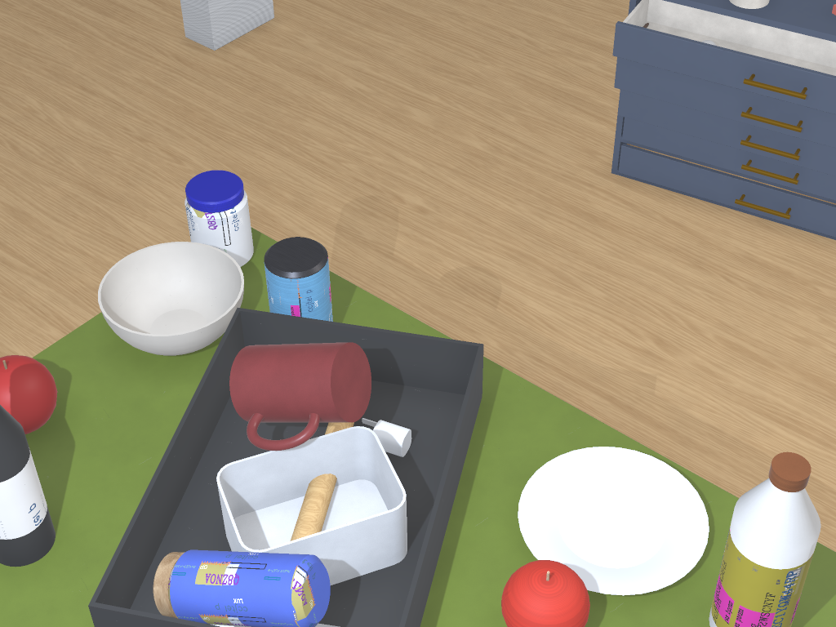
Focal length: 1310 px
| the plug near (392, 437) z-depth (feet) | 4.2 |
| point-to-point distance the mug near (299, 387)–the bin near (356, 495) (feet) | 0.4 |
| nearest pick (the bin near (356, 495), the bottle near (767, 549)) | bottle |
| depth of the mug near (299, 387) (feet) | 3.9 |
| the spot at (301, 473) distance from viewpoint (feet) | 4.0 |
